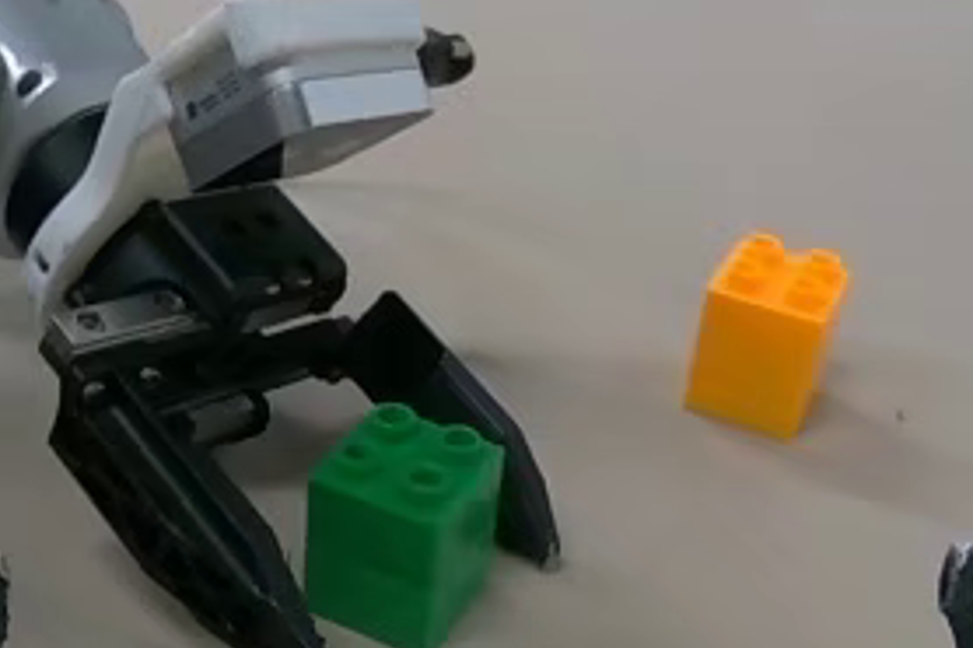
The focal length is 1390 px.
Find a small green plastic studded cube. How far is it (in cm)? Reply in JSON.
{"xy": [407, 488], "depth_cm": 26.8}
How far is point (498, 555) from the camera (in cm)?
30.7
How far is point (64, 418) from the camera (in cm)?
28.8
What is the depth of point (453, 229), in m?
0.423
